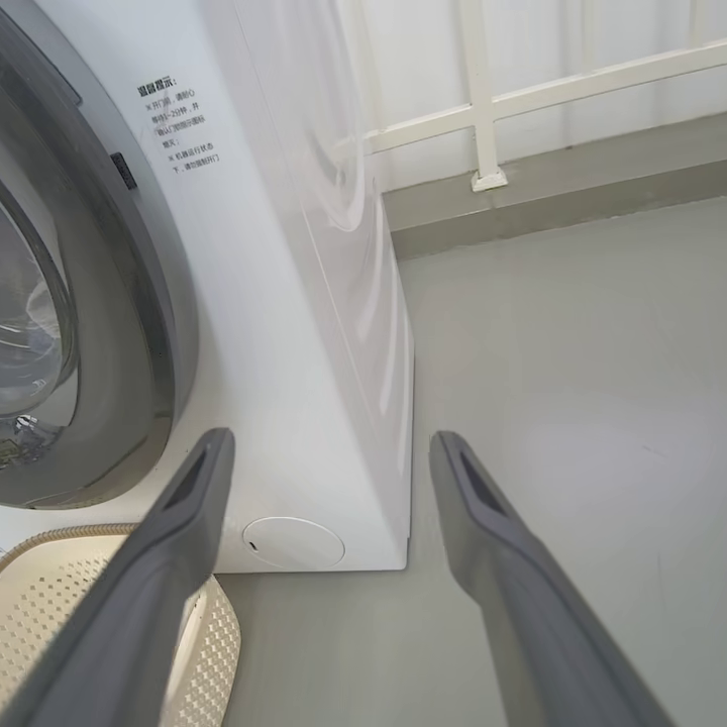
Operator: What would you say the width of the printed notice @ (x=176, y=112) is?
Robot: 0.030 m
